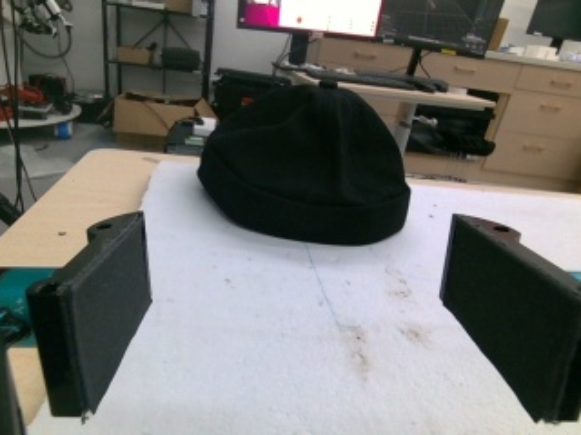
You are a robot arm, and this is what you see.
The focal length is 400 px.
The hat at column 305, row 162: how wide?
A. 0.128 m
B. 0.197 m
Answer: A. 0.128 m
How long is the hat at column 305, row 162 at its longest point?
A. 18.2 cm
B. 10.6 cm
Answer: A. 18.2 cm
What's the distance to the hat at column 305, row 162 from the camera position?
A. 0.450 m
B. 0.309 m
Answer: B. 0.309 m
